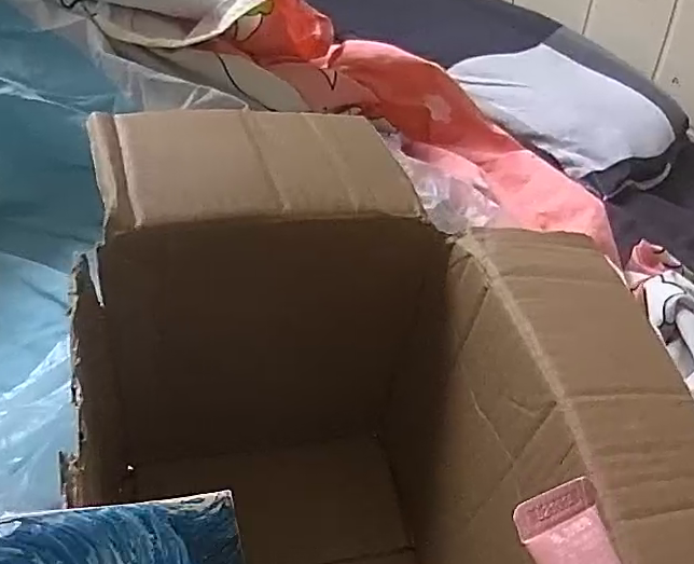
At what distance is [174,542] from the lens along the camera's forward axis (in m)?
0.10

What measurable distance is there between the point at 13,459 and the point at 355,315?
0.19 m

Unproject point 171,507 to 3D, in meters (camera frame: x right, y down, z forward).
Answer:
(-0.028, 0.037, 0.101)

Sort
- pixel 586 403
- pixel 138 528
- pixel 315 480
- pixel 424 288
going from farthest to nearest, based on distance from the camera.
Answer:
pixel 315 480, pixel 424 288, pixel 586 403, pixel 138 528

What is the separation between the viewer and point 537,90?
796 millimetres

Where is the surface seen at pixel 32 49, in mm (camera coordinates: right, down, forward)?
(-243, -214, 504)

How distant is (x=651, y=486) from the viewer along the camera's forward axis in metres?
0.22

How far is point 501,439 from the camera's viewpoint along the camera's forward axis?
0.27 m

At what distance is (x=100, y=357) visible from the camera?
25.6cm

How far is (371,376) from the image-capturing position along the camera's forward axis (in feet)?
1.19

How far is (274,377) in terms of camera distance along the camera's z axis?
0.34m

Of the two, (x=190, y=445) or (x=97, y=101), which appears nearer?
(x=190, y=445)

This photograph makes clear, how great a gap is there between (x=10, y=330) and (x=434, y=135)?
1.450 feet

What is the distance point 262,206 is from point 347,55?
386 millimetres

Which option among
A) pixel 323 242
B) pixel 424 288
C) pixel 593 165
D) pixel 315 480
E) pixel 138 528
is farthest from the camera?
pixel 593 165

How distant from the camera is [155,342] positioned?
0.975ft

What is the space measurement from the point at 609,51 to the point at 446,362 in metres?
0.92

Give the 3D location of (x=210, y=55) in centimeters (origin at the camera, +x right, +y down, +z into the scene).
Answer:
(-10.2, -20.0, 55.1)

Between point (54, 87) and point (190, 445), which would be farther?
point (54, 87)

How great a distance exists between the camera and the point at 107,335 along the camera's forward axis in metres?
0.28

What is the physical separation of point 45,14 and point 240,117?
12.24 inches

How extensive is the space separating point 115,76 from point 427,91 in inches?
11.51

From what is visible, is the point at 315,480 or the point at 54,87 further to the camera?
the point at 54,87
